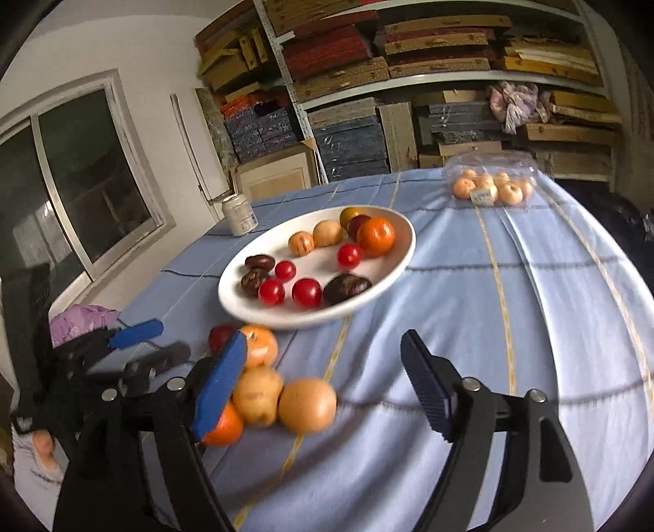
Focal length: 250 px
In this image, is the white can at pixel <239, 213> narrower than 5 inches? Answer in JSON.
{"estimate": true}
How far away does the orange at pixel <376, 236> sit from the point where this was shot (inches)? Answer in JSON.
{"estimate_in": 11.1}
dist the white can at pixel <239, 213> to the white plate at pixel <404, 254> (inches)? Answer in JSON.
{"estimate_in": 15.4}
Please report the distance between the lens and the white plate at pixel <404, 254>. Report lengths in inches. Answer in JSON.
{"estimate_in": 9.9}
